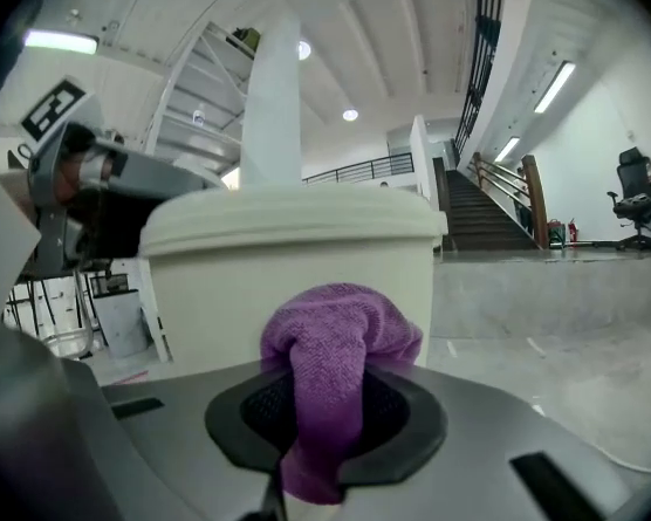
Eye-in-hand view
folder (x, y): can't see any folder
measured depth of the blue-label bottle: not in the image
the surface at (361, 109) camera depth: 591 centimetres
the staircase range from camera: 227 centimetres
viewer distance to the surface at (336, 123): 654 centimetres
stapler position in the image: no stapler visible
